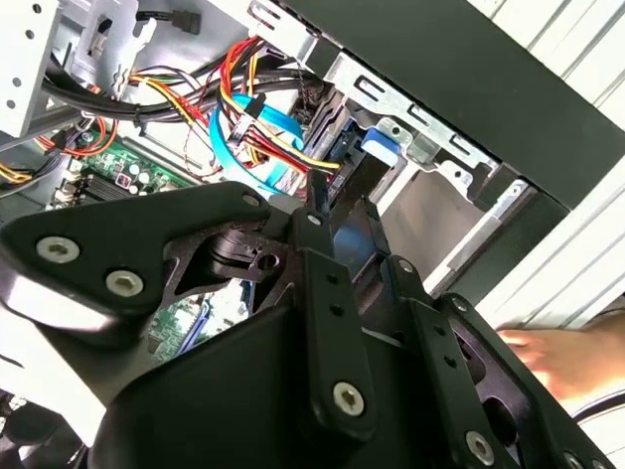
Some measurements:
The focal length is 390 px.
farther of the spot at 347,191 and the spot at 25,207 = spot at 25,207
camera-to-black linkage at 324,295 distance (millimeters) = 87
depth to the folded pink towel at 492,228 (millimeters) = not visible
